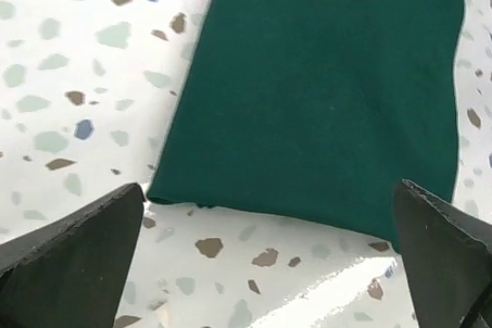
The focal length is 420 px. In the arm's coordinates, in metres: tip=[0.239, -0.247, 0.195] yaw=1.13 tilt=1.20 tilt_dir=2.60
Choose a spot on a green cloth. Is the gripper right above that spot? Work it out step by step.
Green cloth: at (317, 102)
Where the gripper would land: (215, 234)
Offset right in the picture ~ 0.062 m
Offset up in the picture ~ 0.088 m
Picture right, in the arm's axes = (cos(yaw), sin(yaw)) = (cos(1.13), sin(1.13)) = (0.427, 0.904)
Picture up, in the arm's axes = (-sin(yaw), cos(yaw)) = (-0.904, 0.427)
Move = offset right * picture right + offset up * picture up = 0.062 * (0.427, 0.904) + 0.088 * (-0.904, 0.427) = (-0.053, 0.094) m
Goal = tip + move = (0.239, -0.247) + (-0.053, 0.094) = (0.186, -0.153) m
Distance to move = sqrt((-0.053)**2 + 0.094**2) = 0.108 m
Lined up (within 0.02 m)? 0.108 >= 0.02, so no
